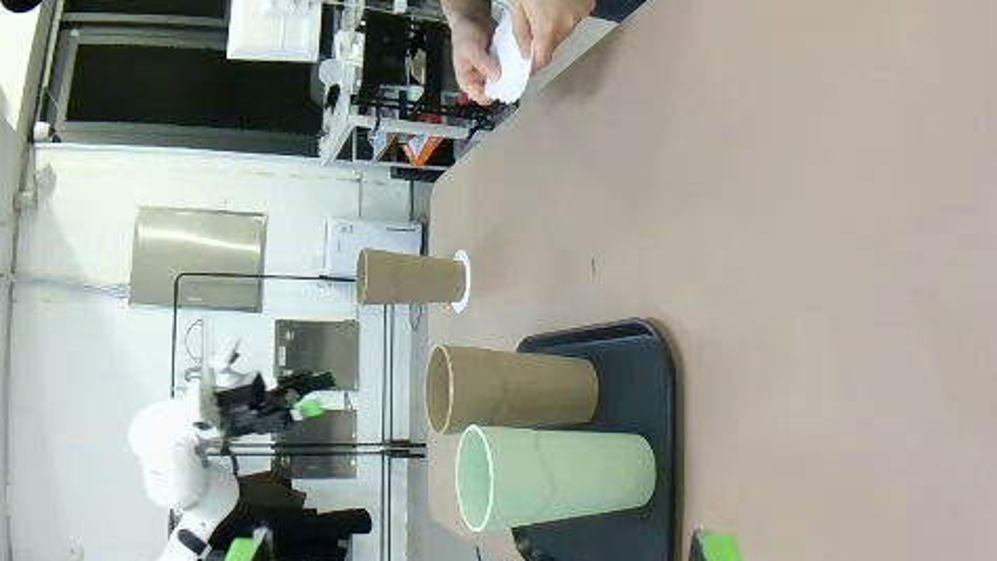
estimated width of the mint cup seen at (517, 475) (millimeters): 73
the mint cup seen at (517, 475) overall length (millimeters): 173
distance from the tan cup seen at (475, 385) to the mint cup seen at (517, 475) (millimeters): 124
